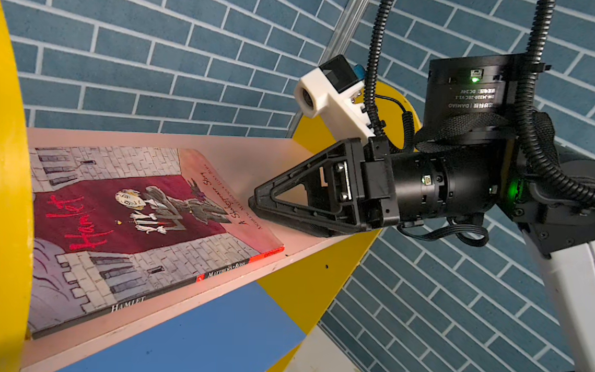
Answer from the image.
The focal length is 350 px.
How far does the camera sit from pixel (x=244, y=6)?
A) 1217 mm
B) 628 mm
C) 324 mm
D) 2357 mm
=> B
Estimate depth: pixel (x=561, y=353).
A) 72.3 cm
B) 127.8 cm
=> A
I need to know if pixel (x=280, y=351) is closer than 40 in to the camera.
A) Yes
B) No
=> A
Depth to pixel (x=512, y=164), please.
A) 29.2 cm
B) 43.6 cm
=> A
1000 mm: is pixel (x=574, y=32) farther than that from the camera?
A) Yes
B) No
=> B
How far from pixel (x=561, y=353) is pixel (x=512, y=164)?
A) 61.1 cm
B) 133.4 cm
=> A
